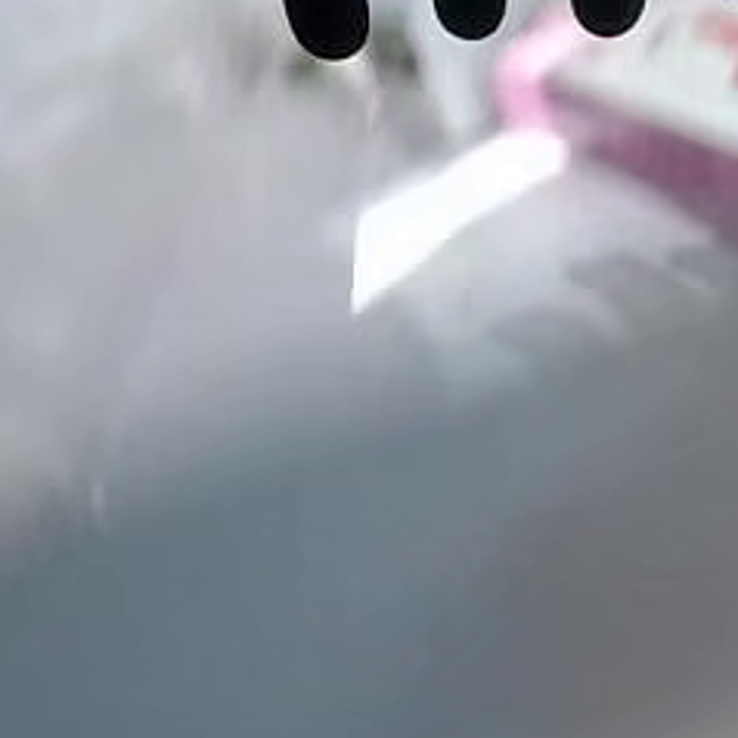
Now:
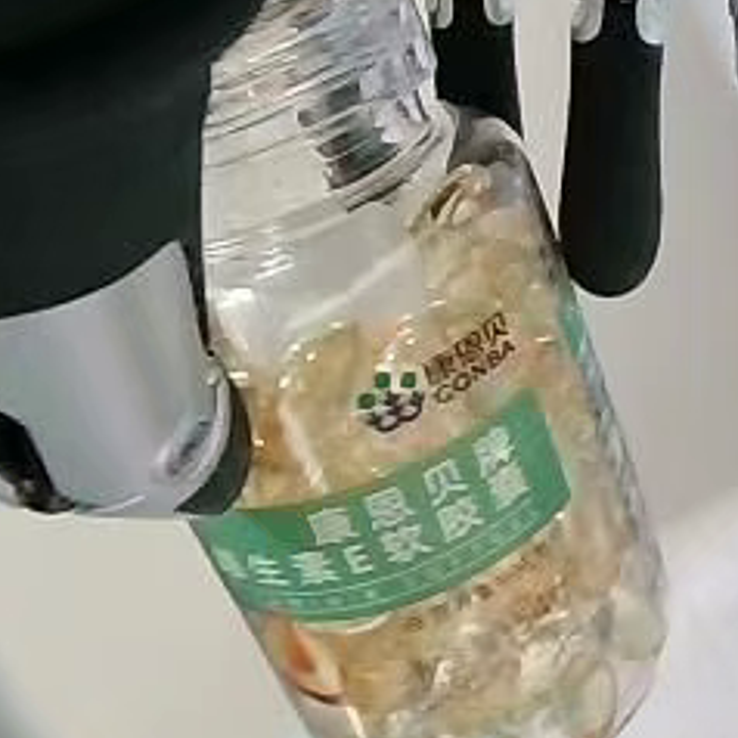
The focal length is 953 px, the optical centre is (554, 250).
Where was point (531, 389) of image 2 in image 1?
moved
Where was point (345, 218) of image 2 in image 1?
out of view
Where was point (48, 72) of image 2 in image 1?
on the gripper
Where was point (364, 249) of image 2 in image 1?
out of view
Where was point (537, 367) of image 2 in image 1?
moved
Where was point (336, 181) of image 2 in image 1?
out of view
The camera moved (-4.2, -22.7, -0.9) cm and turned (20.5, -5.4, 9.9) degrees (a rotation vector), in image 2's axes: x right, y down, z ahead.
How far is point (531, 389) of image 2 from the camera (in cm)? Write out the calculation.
Match in image 1: it moved, so can't triangulate
Depth ≈ 11.2 cm
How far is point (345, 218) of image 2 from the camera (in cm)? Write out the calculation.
Match in image 1: out of view, so can't triangulate
Depth ≈ 9.9 cm
